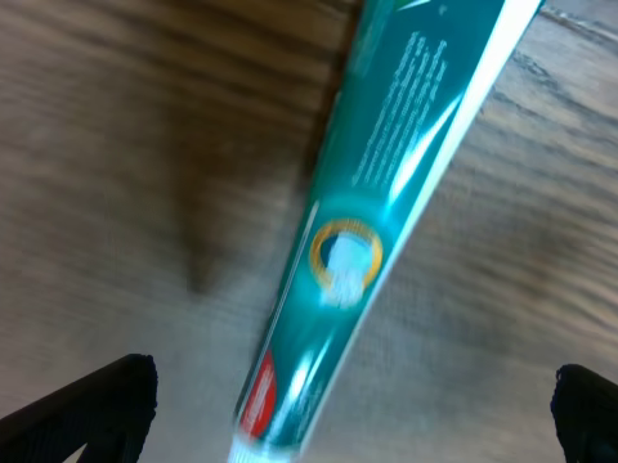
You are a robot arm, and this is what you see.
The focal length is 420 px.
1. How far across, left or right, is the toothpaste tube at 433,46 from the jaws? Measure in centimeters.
Best guess: 1.6 cm right.
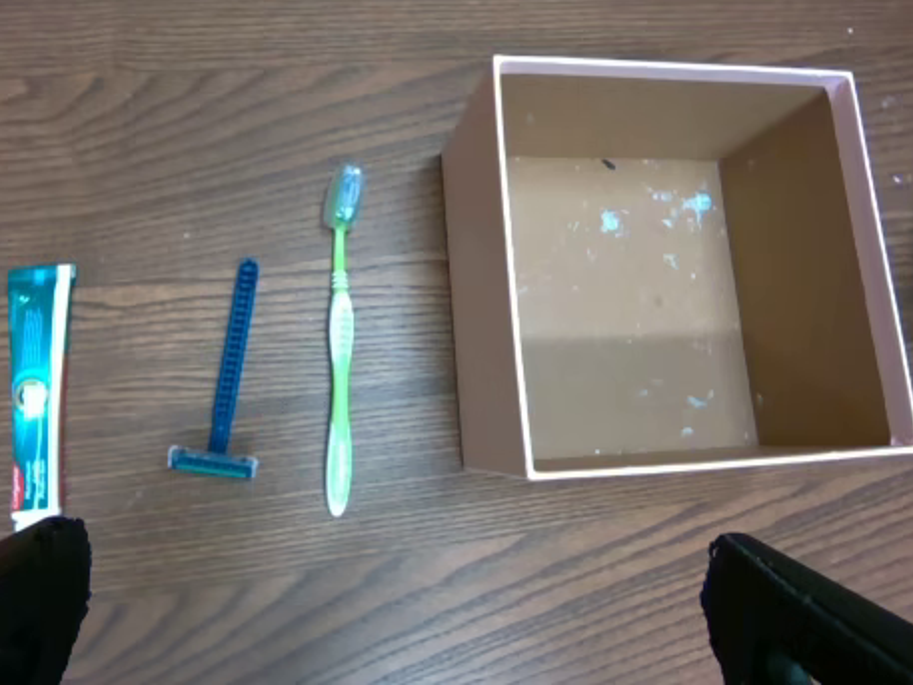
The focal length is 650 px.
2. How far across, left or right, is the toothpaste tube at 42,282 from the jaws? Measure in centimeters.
Best guess: 18.0 cm left.
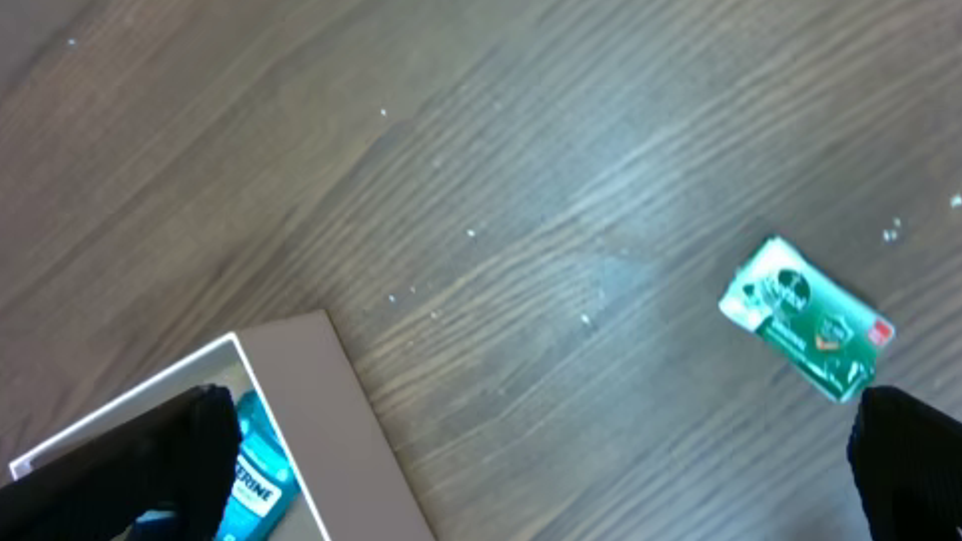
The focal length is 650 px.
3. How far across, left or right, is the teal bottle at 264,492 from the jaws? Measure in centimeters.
Best guess: 18.7 cm left.
